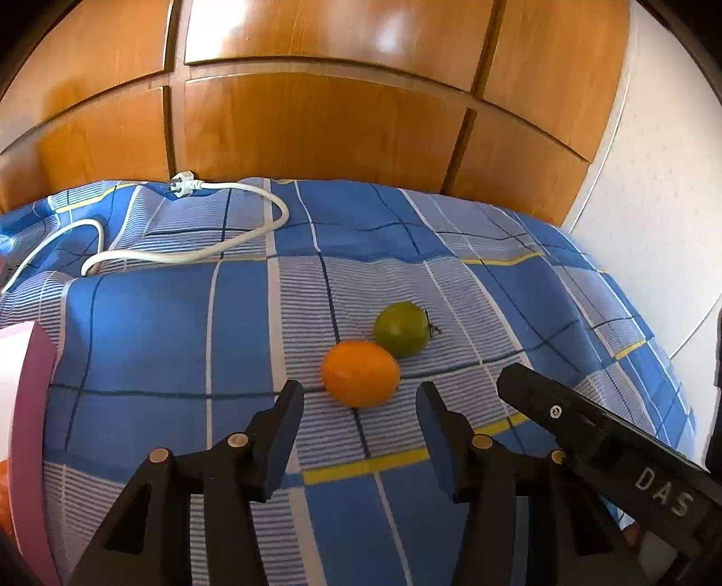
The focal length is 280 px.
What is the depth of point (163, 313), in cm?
14.2
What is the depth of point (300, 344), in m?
0.160
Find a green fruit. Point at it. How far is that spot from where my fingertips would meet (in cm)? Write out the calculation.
Where the fingertips would meet: pixel (358, 385), depth ≈ 13.1 cm
Green fruit: pixel (402, 328), depth ≈ 15.4 cm
Forward = object depth - fingertip depth = 15.4 - 13.1 = 2.3 cm
Right of the fingertips ≈ 2.5 cm
Down from the fingertips ≈ -2.7 cm
Total distance = √(forward² + right² + down²) = √(2.3² + 2.5² + (-2.7)²) = 4.3 cm
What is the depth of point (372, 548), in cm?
9.0
